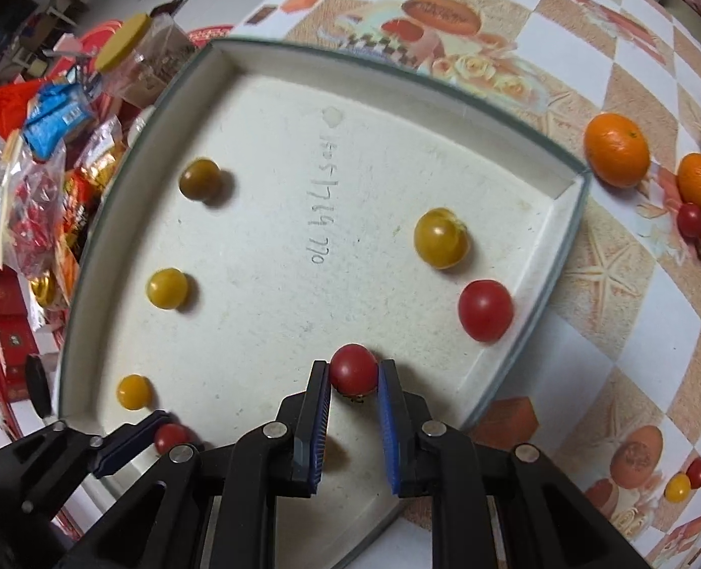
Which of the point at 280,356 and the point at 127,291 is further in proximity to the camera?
the point at 127,291

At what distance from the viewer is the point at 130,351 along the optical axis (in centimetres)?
15.9

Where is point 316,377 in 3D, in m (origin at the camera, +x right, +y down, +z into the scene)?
(-0.012, 0.033, 0.106)

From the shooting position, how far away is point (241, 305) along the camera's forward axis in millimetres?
143

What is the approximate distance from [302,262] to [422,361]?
68mm

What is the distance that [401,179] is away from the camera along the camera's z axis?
0.133 metres

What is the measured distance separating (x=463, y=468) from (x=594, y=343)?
106 millimetres

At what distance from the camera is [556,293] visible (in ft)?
0.393

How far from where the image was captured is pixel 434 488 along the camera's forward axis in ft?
0.204

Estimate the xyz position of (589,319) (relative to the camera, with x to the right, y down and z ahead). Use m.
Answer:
(0.114, 0.016, 0.115)

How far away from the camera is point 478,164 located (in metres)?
0.127

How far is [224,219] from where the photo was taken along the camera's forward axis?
5.83 inches

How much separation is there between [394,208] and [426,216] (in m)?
0.022

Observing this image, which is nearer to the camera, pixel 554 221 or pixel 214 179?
pixel 554 221

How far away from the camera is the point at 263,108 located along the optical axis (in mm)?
150

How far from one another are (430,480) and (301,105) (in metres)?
0.172

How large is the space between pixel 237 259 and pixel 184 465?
0.103 m

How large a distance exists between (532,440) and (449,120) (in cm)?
15.4

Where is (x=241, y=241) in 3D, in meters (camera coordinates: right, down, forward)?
(-0.054, -0.021, 0.145)

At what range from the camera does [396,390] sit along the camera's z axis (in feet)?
0.321

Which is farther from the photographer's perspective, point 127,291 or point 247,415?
point 127,291
